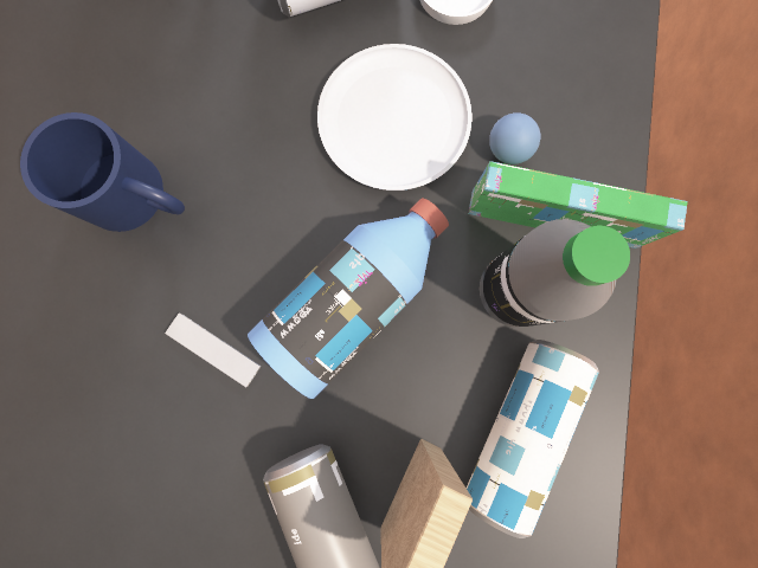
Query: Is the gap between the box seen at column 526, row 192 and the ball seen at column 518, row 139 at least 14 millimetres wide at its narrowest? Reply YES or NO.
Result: YES
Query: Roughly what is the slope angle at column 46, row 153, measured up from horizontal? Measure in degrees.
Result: 90
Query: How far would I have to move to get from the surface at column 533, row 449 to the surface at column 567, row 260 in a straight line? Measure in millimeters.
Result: 149
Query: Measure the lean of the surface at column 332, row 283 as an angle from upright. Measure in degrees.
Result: 69
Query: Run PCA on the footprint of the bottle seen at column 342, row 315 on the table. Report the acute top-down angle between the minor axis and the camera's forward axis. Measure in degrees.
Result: 45
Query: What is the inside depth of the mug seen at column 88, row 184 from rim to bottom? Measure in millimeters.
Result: 64
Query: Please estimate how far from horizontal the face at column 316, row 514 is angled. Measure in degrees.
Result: 12
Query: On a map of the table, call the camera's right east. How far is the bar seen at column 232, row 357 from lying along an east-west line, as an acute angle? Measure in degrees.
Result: 33
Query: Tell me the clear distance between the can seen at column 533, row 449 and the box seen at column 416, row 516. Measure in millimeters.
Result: 25
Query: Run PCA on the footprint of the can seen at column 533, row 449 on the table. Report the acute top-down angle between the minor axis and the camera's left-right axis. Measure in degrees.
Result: 24
